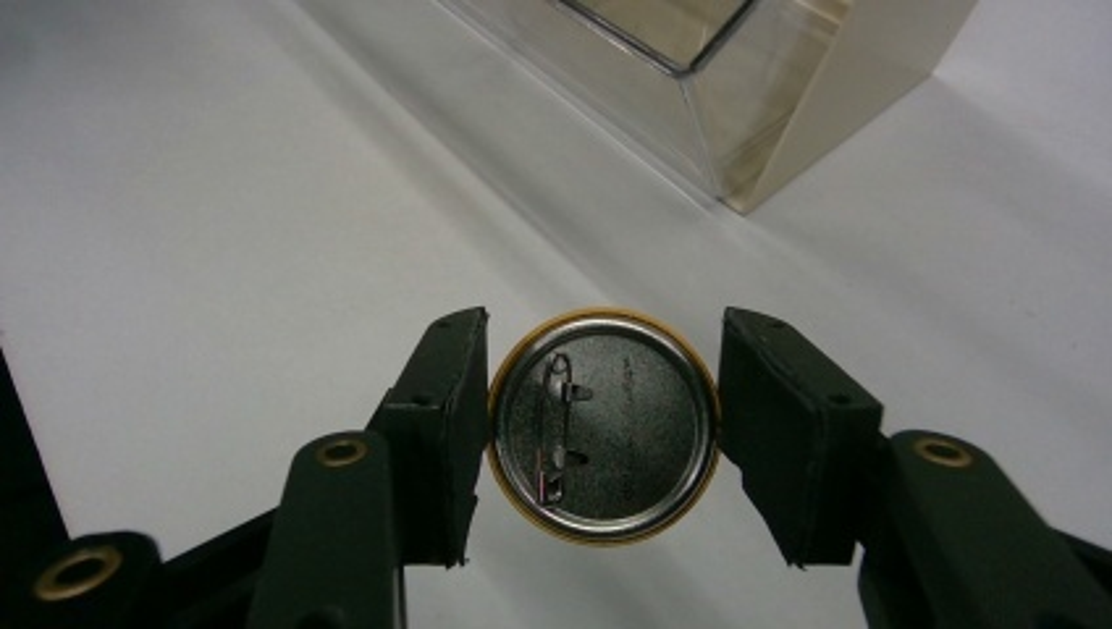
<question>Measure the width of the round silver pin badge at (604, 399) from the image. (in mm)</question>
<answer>35</answer>
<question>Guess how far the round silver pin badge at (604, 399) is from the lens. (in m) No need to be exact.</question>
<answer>0.09</answer>
